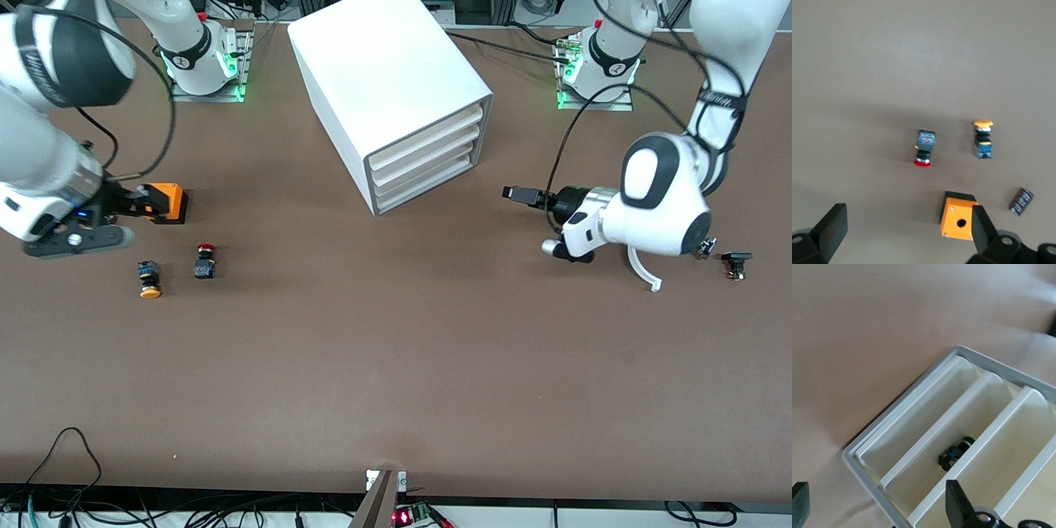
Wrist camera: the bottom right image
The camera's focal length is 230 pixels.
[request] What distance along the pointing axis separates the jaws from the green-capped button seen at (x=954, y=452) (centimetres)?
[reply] That'd be 26.7cm.
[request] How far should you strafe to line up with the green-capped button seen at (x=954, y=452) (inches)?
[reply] For the green-capped button seen at (x=954, y=452): 4.9in to the right.
